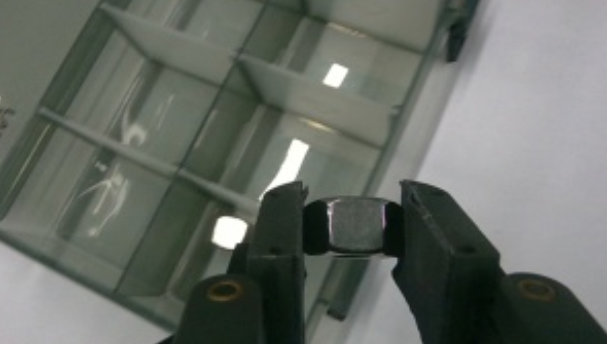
What's the camera's distance to the small metal nut @ [352, 225] (m)? Roughly is fine. Format: JSON -> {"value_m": 0.08}
Taking 0.1 m as the threshold, is the point at [496, 101] beyond it from the camera? Format: JSON -> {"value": true}
For my depth test, please say which of the point at [219, 310] and the point at [538, 134] is the farther object. Format: JSON -> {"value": "point at [538, 134]"}
depth of the point at [85, 307]
Use m. Roughly is fine. Format: JSON -> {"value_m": 0.19}
What's the range from the camera to the point at [492, 258] (m)? Roughly is fine. Format: JSON -> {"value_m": 0.06}
Would the point at [492, 60] be more than 0.5 m from the camera in this shot? Format: JSON -> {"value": false}
Estimate the true distance between the small metal nut @ [352, 225] and the point at [85, 307]. Use m. Roughly is fine. Format: JSON -> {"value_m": 0.16}
